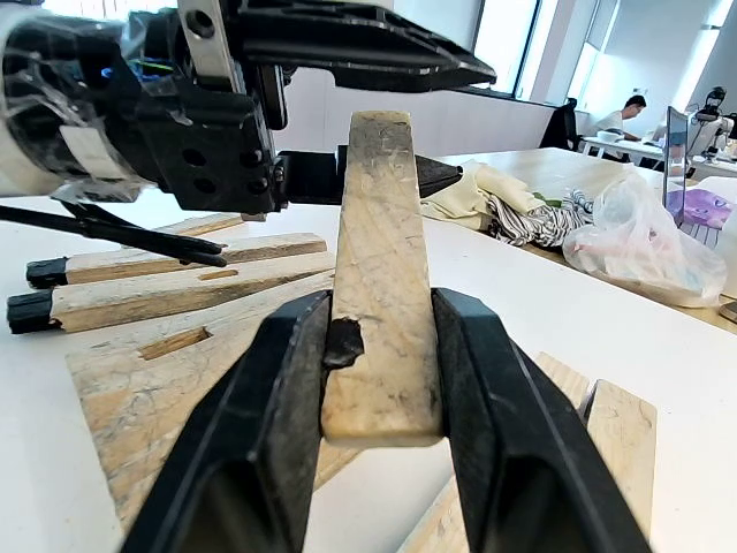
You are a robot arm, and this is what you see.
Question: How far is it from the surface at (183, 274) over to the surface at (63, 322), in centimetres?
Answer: 8.3 cm

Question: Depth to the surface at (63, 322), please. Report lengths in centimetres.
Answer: 24.0 cm

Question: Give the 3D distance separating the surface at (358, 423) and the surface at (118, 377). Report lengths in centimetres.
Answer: 17.4 cm

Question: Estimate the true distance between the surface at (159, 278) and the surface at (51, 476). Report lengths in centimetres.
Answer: 15.6 cm

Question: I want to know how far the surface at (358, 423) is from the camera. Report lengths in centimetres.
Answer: 7.6 cm

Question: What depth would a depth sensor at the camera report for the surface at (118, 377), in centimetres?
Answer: 18.7 cm

